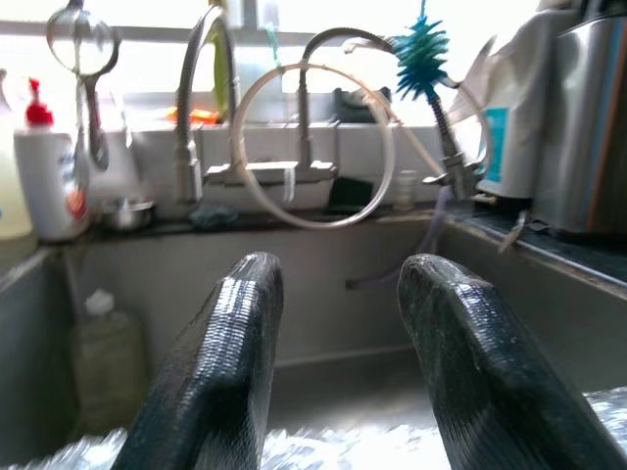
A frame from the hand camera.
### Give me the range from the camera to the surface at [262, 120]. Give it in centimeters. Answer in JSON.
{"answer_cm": 59.5}

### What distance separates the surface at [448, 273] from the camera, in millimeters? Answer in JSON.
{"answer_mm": 82}

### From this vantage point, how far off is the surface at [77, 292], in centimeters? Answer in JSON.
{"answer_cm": 51.5}

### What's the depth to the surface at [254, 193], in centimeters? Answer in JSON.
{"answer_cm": 52.7}

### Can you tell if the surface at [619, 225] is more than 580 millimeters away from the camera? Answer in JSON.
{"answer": false}

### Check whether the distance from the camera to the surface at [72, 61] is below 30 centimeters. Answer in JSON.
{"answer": false}

